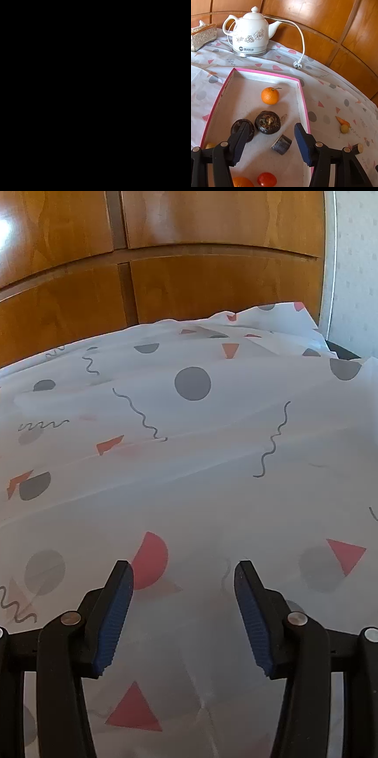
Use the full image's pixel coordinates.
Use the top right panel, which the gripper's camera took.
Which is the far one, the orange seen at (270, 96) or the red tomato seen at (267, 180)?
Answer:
The orange
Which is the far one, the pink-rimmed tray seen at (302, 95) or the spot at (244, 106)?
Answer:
The pink-rimmed tray seen at (302, 95)
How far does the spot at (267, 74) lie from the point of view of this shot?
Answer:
26.4 centimeters
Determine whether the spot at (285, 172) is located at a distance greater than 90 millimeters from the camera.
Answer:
Yes
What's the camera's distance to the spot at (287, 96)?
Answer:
26.2 centimeters
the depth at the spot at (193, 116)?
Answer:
14.3 centimeters
